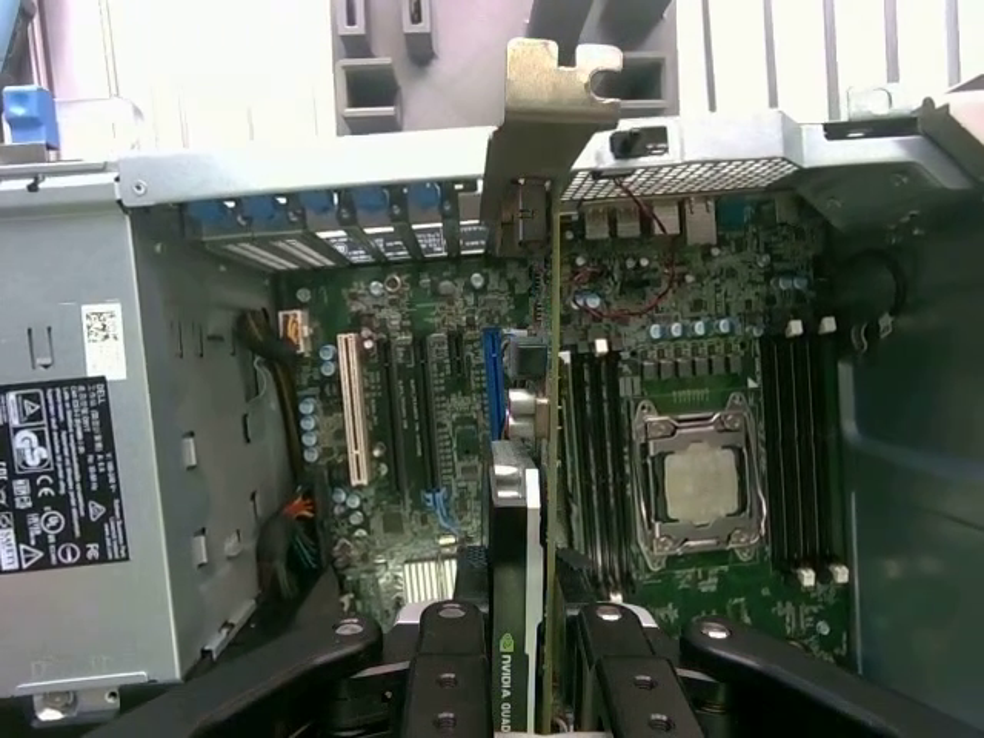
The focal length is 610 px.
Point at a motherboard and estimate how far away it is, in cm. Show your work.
Pixel: (698, 503)
Edges: (305, 451), (835, 424)
Span in the image = sqrt((835 - 305)^2 + (451 - 424)^2) = 531 px
True span ≈ 31.5 cm
Depth = focal length * true span / span in the image = 610 * 31.5 / 531 = 36.2 cm
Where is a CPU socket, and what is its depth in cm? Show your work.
Pixel: (695, 465)
Edges: (690, 415), (703, 550)
Span in the image = sqrt((703 - 690)^2 + (550 - 415)^2) = 136 px
True span ≈ 8.1 cm
Depth = focal length * true span / span in the image = 610 * 8.1 / 136 = 36.3 cm
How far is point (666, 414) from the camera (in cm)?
35.8
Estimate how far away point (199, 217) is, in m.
0.23
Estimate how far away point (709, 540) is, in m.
0.36
